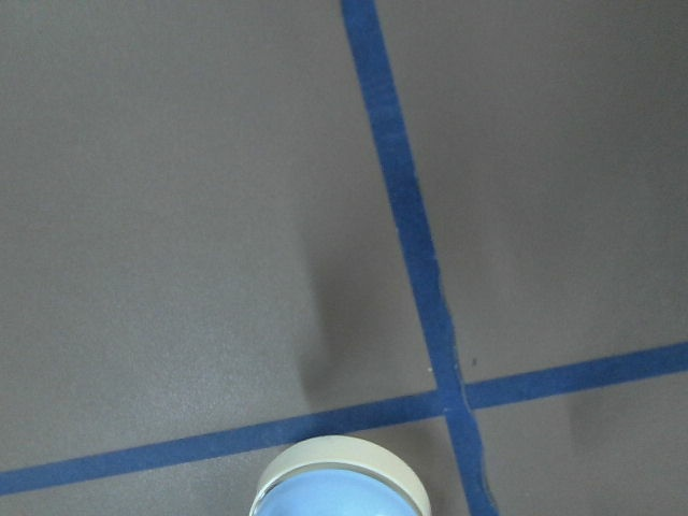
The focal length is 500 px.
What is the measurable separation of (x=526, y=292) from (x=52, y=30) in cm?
18.2

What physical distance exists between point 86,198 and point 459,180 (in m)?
0.131

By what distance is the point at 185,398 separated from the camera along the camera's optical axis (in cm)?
19.2

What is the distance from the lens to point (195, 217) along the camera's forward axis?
176 millimetres

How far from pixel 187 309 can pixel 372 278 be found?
0.069 meters

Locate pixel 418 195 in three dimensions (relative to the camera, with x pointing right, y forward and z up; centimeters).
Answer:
(2.5, 16.7, 2.2)

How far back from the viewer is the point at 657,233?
16.3cm

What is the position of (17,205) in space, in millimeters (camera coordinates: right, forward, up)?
(-119, 181, 20)

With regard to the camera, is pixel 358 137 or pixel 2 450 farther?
pixel 2 450

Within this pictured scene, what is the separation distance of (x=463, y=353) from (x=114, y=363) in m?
0.132

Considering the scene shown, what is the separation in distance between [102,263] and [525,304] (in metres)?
0.152

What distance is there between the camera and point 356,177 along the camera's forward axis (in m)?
0.167

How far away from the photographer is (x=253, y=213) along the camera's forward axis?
0.174m

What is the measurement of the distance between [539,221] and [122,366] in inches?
6.36

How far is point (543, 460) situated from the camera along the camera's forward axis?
0.183 m

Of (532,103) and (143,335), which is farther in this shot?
(143,335)

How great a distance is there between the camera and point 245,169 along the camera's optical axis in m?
0.170

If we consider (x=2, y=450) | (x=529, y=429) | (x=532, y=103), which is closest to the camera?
(x=532, y=103)

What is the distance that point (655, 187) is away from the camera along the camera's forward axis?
0.528ft

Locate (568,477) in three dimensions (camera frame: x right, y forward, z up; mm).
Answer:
(82, 184, -80)

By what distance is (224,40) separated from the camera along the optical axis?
0.526 ft

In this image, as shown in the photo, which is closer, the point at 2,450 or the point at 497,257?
the point at 497,257

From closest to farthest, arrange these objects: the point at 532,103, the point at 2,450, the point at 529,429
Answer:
the point at 532,103 → the point at 529,429 → the point at 2,450
